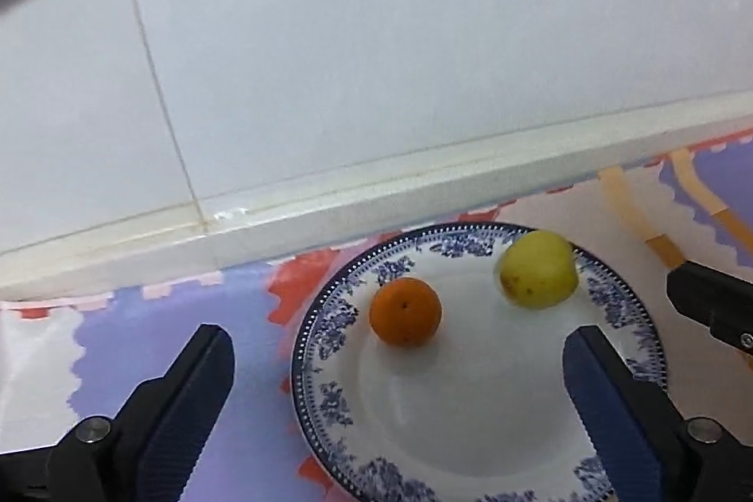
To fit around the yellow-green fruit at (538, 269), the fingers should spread 5 cm.
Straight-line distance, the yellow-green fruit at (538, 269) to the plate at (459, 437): 11 cm.
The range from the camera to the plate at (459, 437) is 23 cm.
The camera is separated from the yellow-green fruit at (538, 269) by 27 cm.
